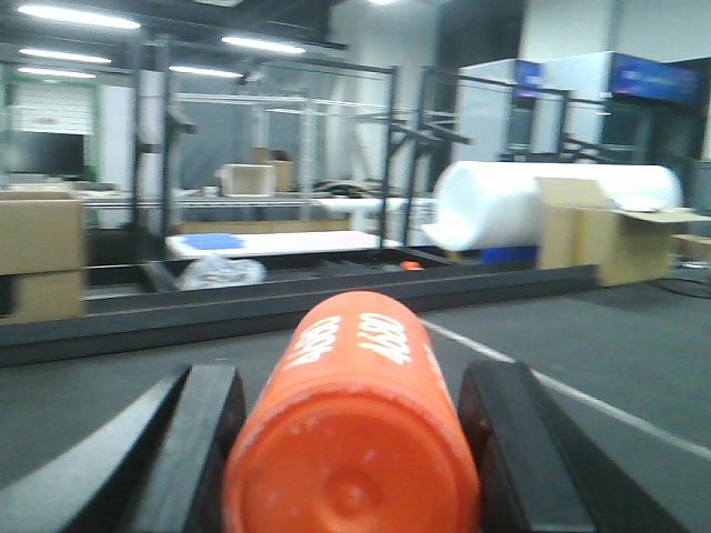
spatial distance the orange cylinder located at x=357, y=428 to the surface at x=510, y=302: 150.9 cm.
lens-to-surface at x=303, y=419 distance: 9.4 cm.
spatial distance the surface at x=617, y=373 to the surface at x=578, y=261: 75.8 cm.
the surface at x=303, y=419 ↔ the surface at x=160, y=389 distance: 2.8 cm.
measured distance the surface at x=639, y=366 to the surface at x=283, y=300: 75.7 cm.
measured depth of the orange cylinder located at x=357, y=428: 9.5 cm.
